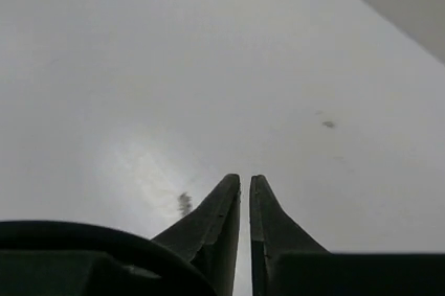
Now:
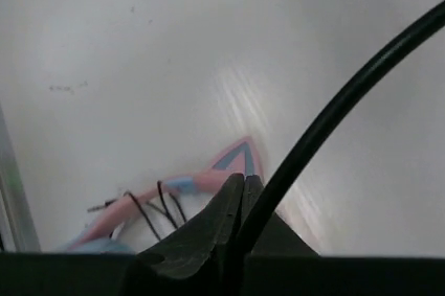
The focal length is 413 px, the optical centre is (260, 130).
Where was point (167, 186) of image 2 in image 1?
out of view
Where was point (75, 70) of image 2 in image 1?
out of view
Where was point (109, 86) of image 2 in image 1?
out of view
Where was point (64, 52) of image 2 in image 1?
out of view
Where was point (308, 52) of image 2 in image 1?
out of view
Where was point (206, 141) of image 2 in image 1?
out of view
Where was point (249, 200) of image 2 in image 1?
on the gripper
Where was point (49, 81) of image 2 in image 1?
out of view
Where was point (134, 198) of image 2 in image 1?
out of view
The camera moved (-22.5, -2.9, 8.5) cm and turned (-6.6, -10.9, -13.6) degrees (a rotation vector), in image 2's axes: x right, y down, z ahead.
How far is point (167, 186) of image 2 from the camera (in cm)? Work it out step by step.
Match in image 1: out of view, so can't triangulate
Depth ≈ 33.5 cm
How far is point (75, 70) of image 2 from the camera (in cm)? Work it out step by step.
Match in image 1: out of view, so can't triangulate
Depth ≈ 41.1 cm
